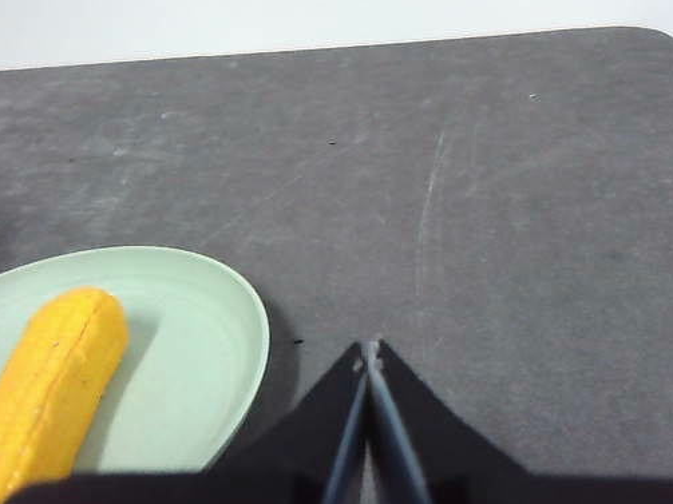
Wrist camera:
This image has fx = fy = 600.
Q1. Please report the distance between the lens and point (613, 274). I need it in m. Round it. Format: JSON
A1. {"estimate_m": 0.33}

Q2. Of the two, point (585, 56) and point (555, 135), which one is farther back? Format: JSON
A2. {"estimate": "point (585, 56)"}

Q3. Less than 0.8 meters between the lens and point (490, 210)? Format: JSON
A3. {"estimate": true}

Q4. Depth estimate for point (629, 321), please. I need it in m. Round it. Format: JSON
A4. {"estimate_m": 0.30}

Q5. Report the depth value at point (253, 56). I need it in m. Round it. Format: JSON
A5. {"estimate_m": 0.74}

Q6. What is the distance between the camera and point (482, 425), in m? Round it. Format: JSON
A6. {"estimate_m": 0.26}

